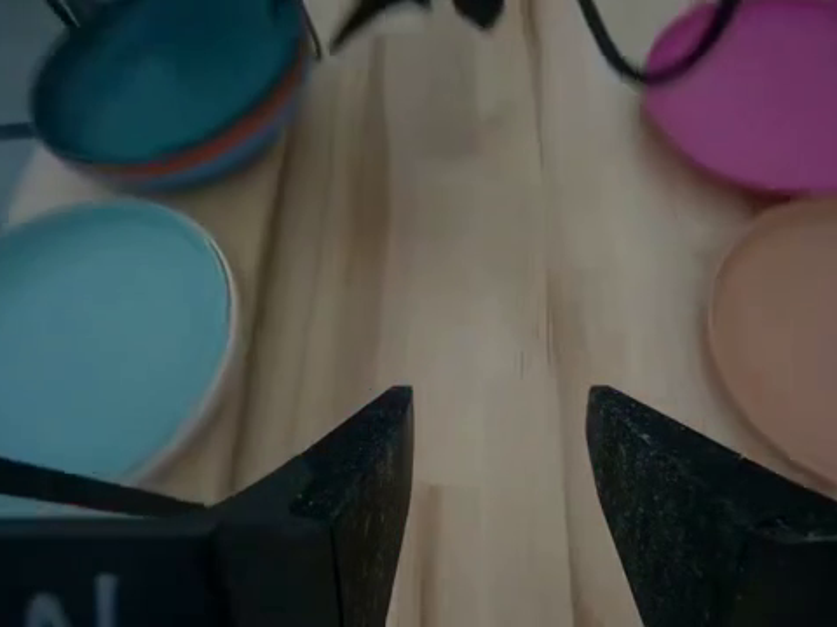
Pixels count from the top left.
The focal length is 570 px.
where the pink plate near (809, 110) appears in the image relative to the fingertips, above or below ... Above
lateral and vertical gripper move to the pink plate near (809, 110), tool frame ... Right 24.3 cm, up 5.9 cm
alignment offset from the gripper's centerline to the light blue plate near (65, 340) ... Left 23.1 cm, down 6.3 cm
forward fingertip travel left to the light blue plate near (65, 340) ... 19.3 cm
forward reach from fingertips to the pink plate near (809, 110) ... 33.7 cm
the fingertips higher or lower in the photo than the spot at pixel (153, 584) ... Higher
